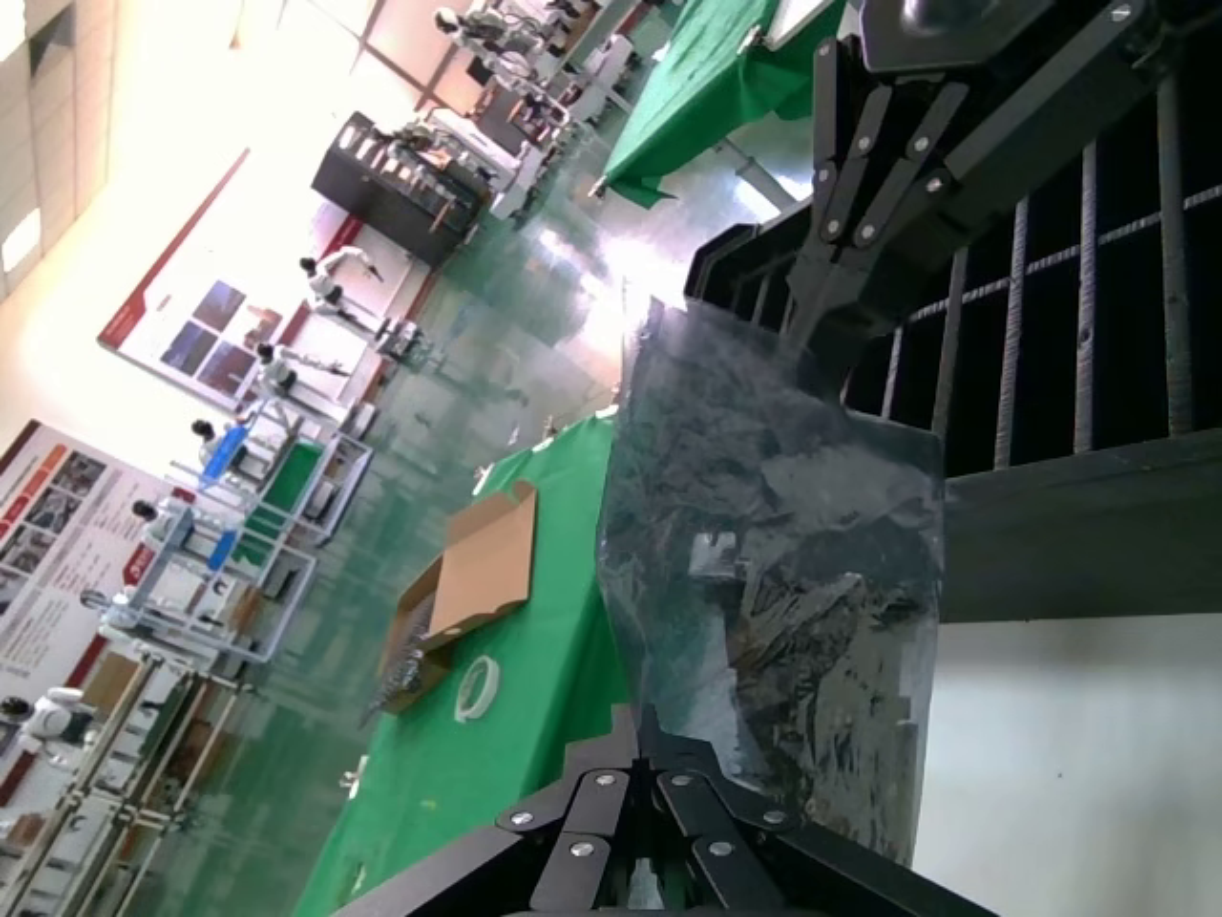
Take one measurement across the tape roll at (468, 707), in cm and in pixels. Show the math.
Physical size ≈ 9.5 cm
Edge pixels: (461, 723), (492, 661)
Size in the image = √((492 − 461)² + (723 − 661)²) = 69 px
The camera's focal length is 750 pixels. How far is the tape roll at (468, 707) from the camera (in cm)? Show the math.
Distance = focal length × physical size / size in the image = 750 × 9.5 / 69 = 103.3 cm
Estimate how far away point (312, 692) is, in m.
4.785
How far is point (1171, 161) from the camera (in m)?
0.383
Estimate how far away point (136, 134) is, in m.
7.119
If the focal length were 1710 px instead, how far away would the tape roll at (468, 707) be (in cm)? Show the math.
Distance = focal length × physical size / size in the image = 1710 × 9.5 / 69 = 235.4 cm
